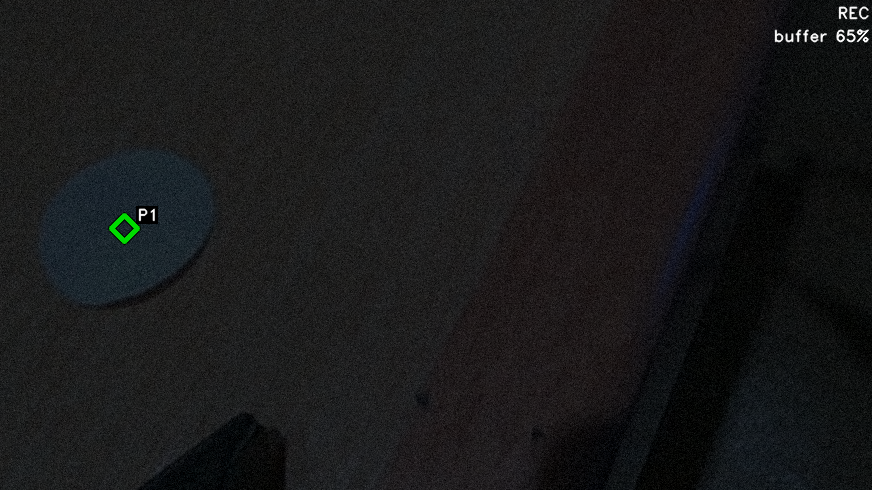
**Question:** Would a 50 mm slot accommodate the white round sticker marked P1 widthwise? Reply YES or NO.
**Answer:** YES

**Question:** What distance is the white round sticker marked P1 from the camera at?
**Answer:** 126 mm

